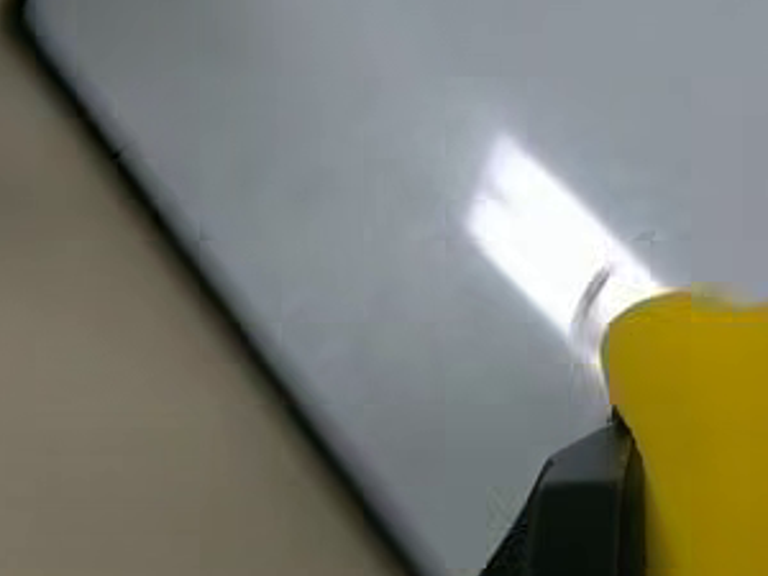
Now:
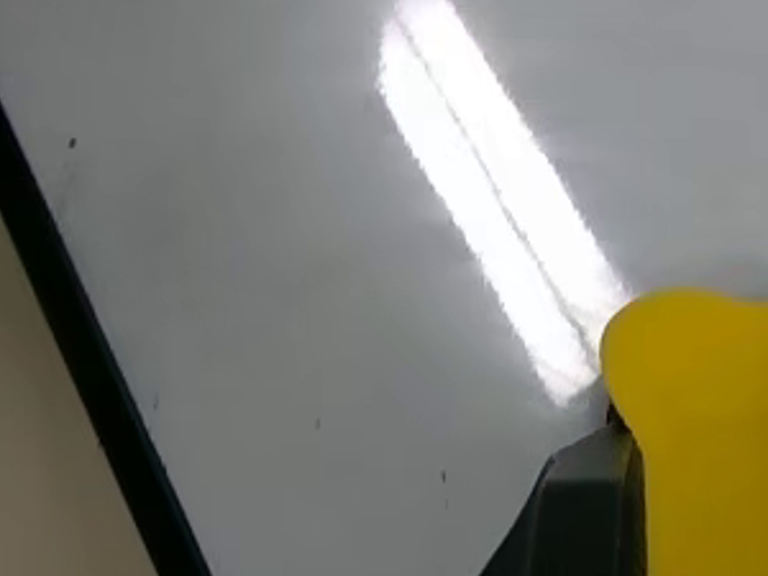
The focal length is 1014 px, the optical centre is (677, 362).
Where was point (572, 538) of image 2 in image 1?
on the gripper
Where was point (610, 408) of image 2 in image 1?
on the gripper
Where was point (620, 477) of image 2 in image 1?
on the gripper
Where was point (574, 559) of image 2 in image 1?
on the gripper
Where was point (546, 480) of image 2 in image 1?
on the gripper
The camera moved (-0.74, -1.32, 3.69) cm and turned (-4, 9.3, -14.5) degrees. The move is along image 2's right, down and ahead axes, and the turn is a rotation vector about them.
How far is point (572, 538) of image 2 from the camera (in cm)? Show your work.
Same point in image 1: it moves with the camera, so can't triangulate
Depth ≈ 7.6 cm
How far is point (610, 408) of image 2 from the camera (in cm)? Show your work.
Same point in image 1: it moves with the camera, so can't triangulate
Depth ≈ 10.1 cm
